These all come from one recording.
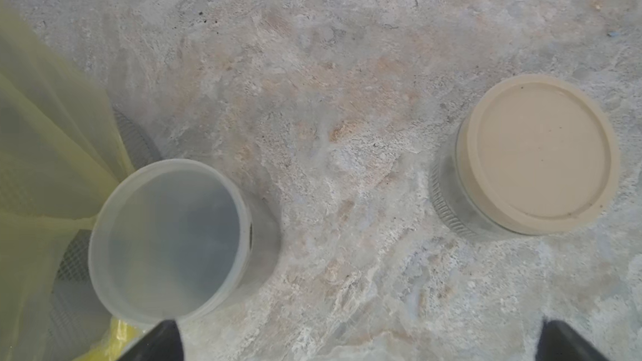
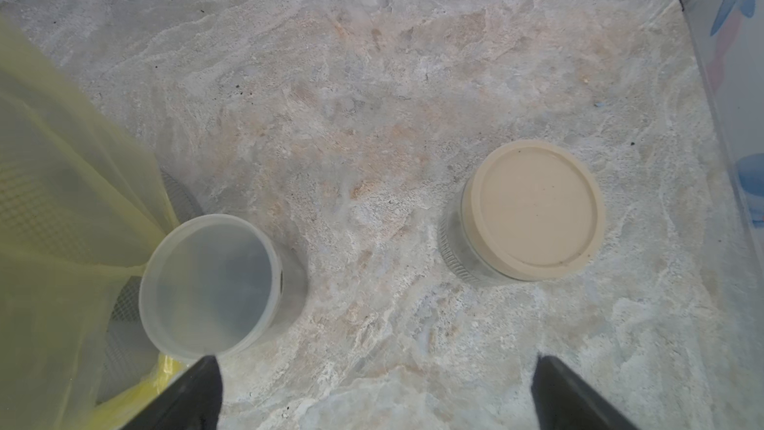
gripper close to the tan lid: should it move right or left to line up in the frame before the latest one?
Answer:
right
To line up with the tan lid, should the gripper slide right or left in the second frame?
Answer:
right
